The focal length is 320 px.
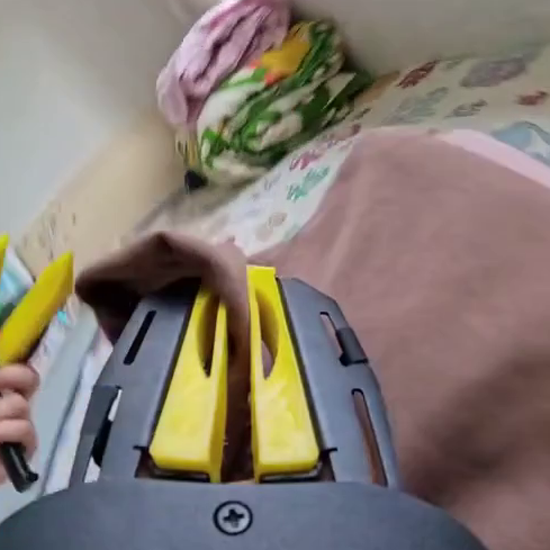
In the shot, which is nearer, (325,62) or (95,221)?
(325,62)

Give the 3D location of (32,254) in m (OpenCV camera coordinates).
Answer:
(-2.568, -0.227, 2.747)

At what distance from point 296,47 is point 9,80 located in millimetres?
2888

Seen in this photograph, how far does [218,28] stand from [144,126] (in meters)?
1.77

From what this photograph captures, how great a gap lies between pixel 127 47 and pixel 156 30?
1.044 feet

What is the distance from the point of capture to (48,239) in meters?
2.76

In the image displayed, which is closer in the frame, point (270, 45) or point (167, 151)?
point (270, 45)

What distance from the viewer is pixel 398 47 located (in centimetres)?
114.4

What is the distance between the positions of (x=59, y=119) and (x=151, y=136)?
96.5 centimetres

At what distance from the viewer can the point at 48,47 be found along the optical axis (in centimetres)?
206.6

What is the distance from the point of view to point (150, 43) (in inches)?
93.03

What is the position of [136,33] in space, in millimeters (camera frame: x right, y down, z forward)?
(-1213, -2279, 2281)

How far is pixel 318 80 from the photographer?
4.518 ft

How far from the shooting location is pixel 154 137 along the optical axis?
9.060ft

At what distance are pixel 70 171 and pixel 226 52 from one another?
2.23 meters

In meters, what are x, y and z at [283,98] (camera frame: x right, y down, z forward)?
(0.060, -0.825, 1.370)

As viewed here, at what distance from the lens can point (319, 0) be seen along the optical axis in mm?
1194

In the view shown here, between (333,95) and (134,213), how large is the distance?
2286 millimetres

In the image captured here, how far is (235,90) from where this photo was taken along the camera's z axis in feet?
4.36

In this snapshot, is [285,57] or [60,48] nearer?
[285,57]

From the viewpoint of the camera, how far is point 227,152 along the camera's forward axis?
1.43m
